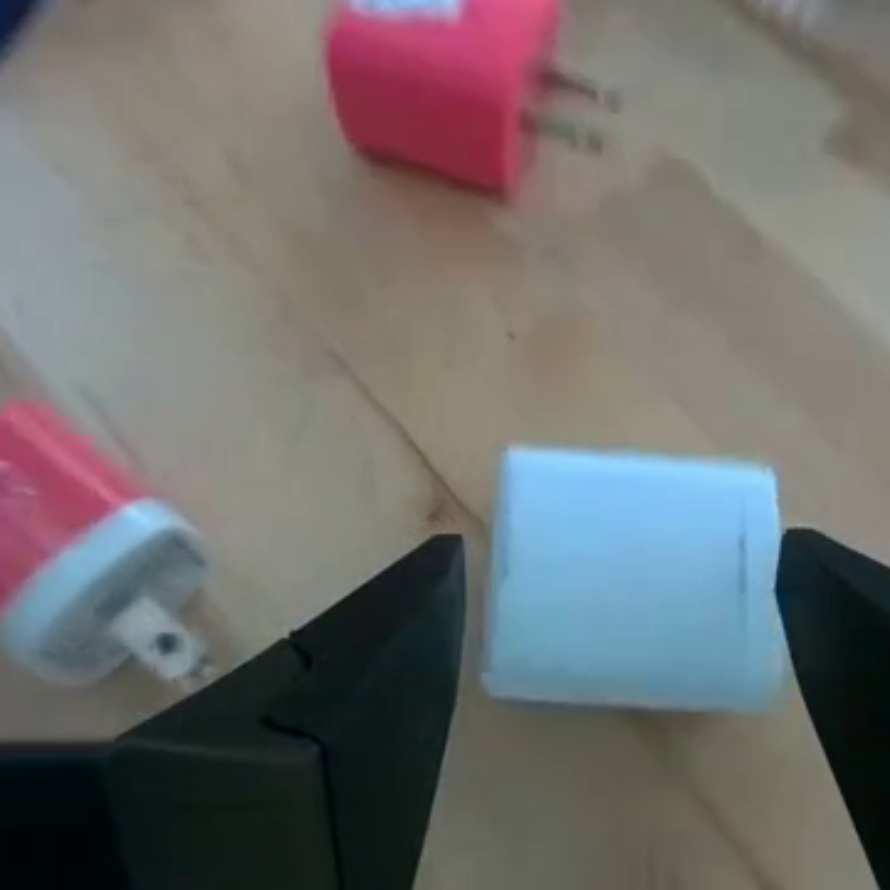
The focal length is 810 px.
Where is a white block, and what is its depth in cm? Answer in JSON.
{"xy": [631, 609], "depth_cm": 12.0}
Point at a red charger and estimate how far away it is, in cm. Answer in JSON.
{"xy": [438, 63], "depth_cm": 14.8}
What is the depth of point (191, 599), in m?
0.14
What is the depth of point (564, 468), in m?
0.13
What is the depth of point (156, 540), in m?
0.12
